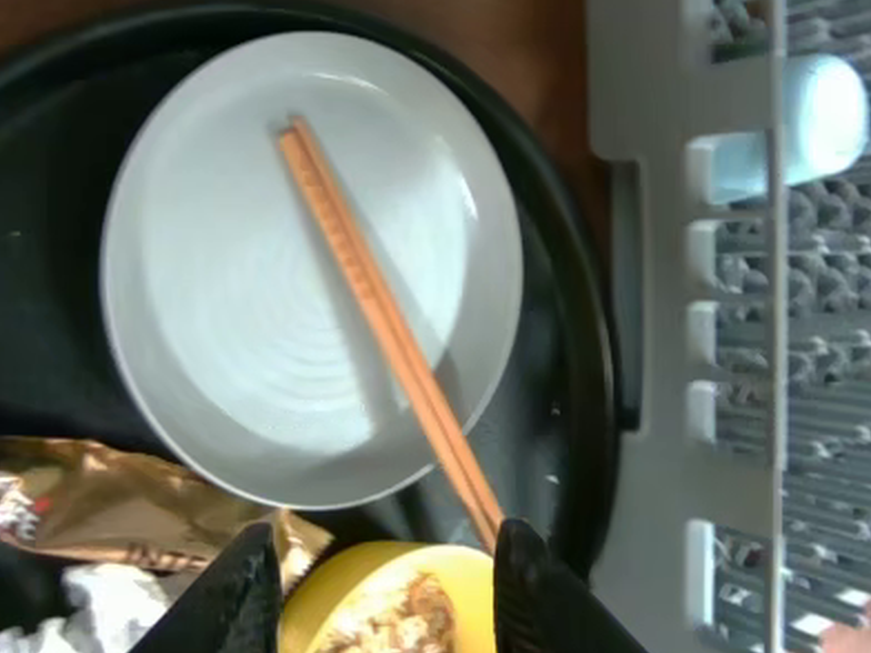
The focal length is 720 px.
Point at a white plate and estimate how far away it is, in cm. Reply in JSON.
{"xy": [261, 380], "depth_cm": 28.7}
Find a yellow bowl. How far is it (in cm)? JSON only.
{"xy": [463, 567], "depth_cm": 30.4}
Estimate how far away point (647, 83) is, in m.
0.370
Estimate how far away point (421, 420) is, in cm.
30.7
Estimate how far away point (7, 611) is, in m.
0.239
